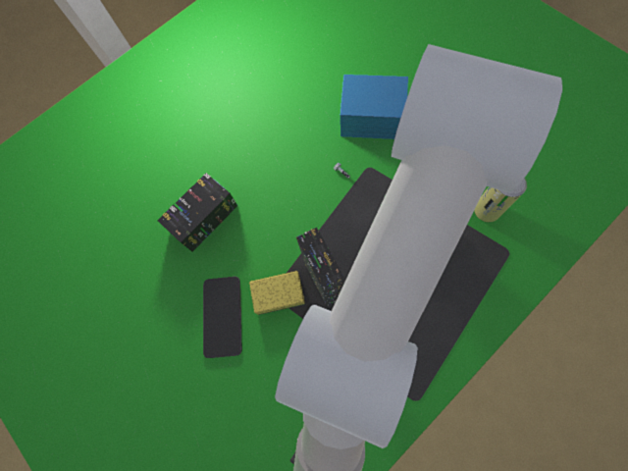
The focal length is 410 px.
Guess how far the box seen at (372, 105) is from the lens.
84.6 cm.
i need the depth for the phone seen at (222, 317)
80.1 cm.
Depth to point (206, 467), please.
72.5 cm.
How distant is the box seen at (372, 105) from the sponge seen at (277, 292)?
43.1 cm.
